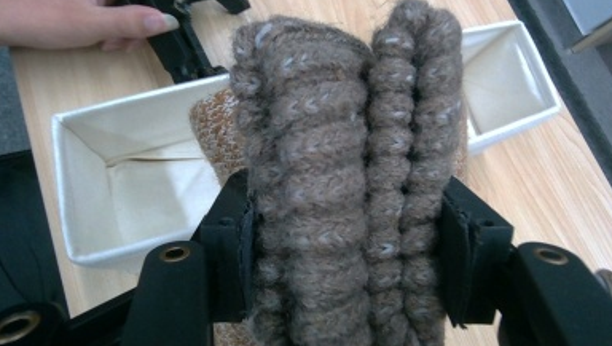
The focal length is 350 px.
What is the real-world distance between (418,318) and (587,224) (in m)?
0.454

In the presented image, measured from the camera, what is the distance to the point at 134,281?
0.293 m

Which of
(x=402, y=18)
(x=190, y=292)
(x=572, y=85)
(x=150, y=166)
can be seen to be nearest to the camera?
(x=190, y=292)

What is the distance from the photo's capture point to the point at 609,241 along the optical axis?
0.410 meters

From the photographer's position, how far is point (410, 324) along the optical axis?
0.272 feet

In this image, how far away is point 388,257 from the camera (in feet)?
0.263

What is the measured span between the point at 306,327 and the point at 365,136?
0.044 m

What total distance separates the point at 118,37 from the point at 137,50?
7.0 centimetres

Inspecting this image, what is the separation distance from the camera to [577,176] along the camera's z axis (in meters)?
0.425

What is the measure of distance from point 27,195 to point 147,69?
185mm

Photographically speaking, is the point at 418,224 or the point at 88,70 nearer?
the point at 418,224

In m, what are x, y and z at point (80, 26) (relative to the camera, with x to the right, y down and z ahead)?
(-0.176, -0.114, 0.268)

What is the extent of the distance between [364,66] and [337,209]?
3.4cm

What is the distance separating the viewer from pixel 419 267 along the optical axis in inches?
3.18

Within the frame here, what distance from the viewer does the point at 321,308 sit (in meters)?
0.073

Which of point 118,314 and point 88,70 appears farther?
point 88,70

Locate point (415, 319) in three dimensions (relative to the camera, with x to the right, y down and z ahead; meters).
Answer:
(0.025, 0.034, 0.081)

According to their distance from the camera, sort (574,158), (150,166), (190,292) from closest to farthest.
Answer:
1. (190,292)
2. (150,166)
3. (574,158)

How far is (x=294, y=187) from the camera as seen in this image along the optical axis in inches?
2.83

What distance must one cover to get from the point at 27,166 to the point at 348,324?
18.96 inches

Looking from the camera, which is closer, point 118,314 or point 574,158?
point 118,314

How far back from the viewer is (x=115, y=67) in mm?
336

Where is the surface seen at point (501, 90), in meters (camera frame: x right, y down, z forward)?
(0.204, -0.087, 0.357)
